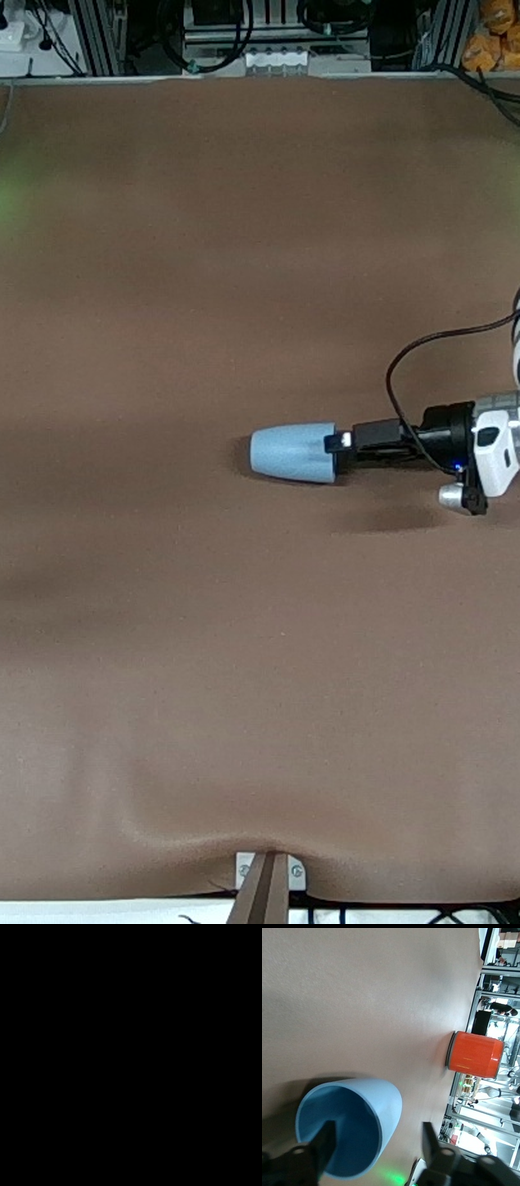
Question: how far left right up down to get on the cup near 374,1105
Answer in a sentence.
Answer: Shift it 0.003 m to the left and 0.028 m up.

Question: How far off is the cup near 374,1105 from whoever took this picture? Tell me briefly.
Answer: Depth: 0.156 m.

